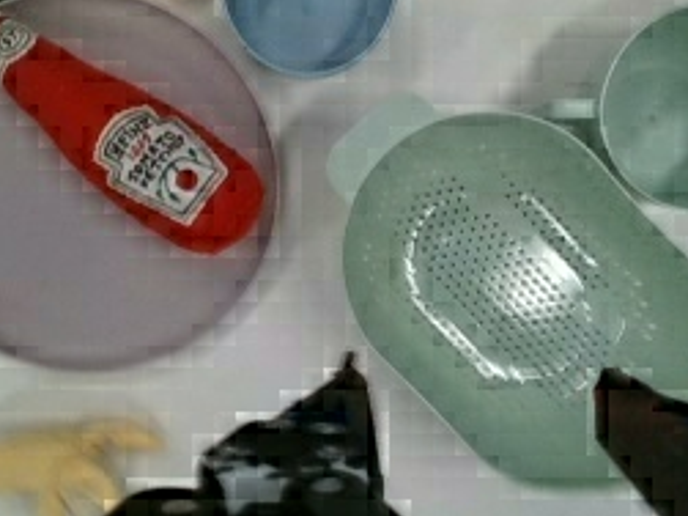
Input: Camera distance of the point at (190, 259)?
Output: It's about 573 millimetres away.
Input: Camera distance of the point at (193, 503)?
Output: It's about 104 millimetres away.
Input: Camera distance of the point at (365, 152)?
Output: It's about 557 millimetres away.
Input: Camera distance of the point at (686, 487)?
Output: It's about 146 millimetres away.
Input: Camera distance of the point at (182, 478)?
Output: It's about 576 millimetres away.
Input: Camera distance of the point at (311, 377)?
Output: It's about 578 millimetres away.
